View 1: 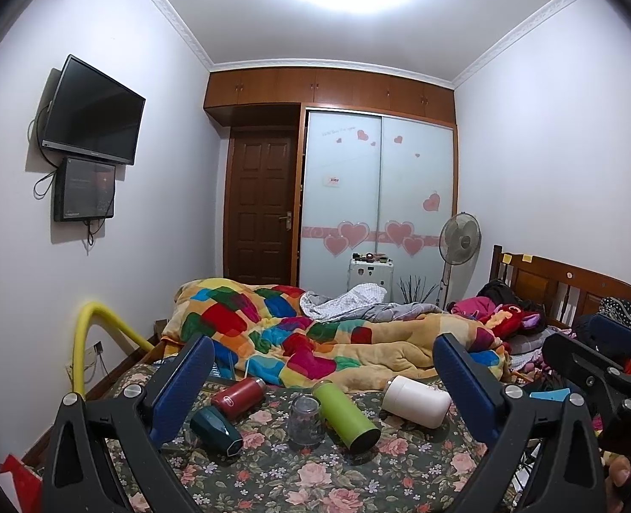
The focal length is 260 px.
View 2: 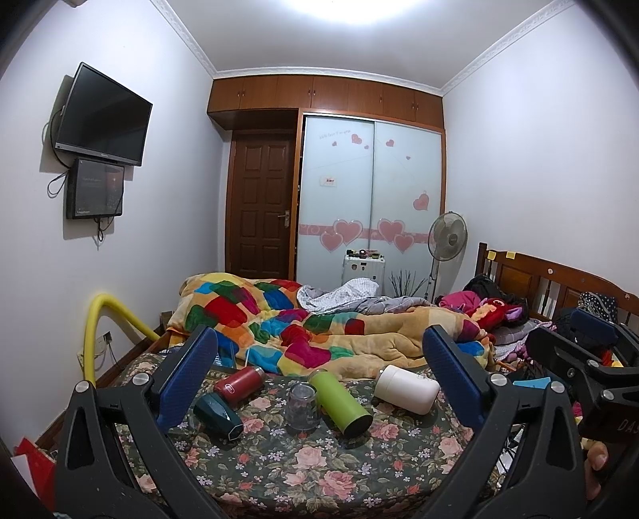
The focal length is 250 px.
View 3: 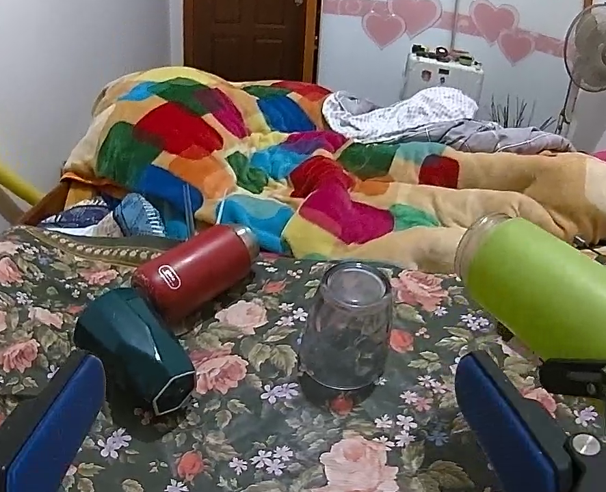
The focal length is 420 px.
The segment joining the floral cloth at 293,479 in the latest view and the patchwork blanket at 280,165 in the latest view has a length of 68cm.
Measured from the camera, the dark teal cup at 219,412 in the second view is 35cm away.
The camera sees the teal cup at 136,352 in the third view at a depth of 27cm.
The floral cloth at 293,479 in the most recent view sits 26cm from the camera.
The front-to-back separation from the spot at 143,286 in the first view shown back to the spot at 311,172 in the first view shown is 75cm.
